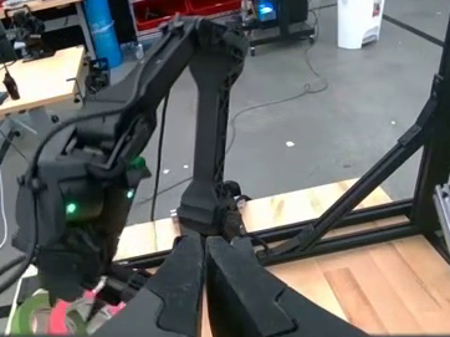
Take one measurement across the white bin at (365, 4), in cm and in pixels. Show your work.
Real span ≈ 37.5 cm
Edge pixels: (337, 4), (383, 4)
Span in pixels = 383 - 337 = 46 px
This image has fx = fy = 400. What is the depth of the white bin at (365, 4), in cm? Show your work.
Depth = focal length × real span / span in pixels = 400 × 37.5 / 46 = 326.1 cm
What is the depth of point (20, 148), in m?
3.309
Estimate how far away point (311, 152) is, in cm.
251.1
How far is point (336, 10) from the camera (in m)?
4.481
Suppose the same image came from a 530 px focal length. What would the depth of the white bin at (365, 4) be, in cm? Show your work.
Depth = focal length × real span / span in pixels = 530 × 37.5 / 46 = 432.1 cm
